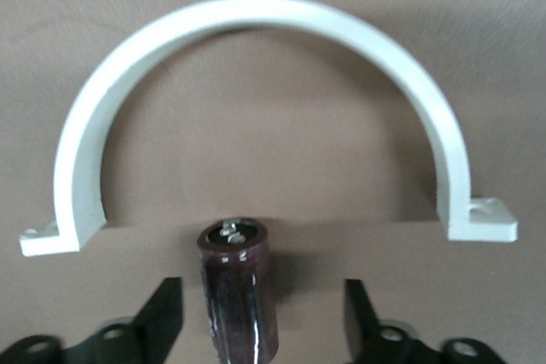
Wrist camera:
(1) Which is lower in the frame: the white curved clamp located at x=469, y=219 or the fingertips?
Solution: The fingertips.
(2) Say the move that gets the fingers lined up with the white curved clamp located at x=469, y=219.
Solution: 81 mm right; 44 mm up.
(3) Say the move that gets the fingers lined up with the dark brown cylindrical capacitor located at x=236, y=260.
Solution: 8 mm left; 28 mm up.
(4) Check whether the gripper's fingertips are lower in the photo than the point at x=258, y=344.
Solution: No.
